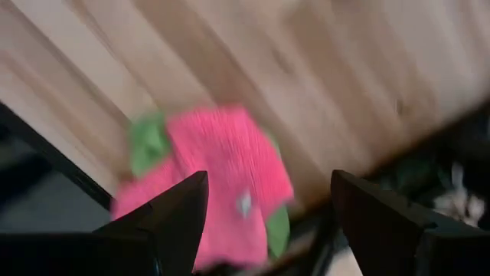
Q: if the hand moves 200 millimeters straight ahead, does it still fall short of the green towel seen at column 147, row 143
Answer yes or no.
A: no
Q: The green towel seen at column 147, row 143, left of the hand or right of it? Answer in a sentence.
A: Aligning the TCP with the green towel seen at column 147, row 143 requires a shift to the left.
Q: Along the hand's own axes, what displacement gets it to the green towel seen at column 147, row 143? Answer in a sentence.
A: The fingertips will meet the green towel seen at column 147, row 143 after a gripper-frame move of 118 millimeters to the left, 41 millimeters down and 146 millimeters forward.
